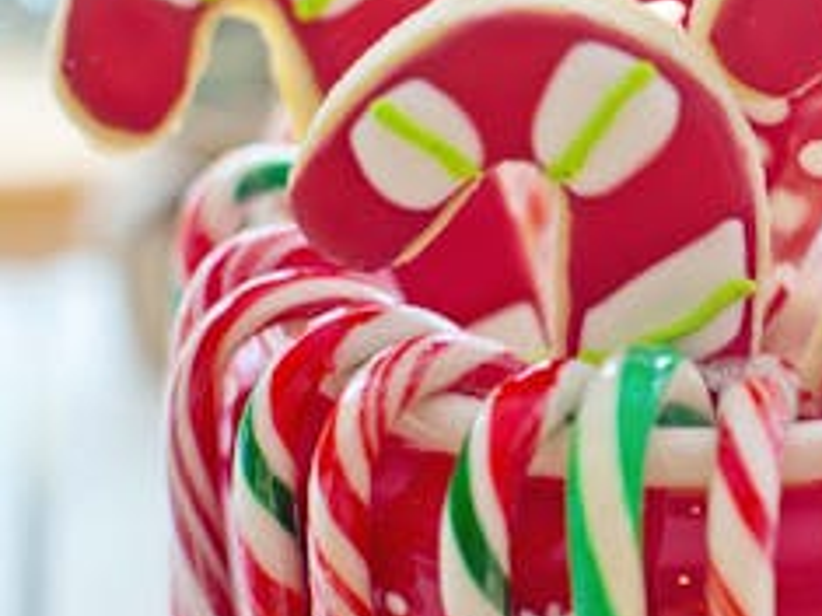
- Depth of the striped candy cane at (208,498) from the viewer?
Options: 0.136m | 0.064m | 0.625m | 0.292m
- 0.625m
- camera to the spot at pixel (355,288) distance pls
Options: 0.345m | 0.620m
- 0.620m
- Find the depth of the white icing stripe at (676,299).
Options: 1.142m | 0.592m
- 0.592m
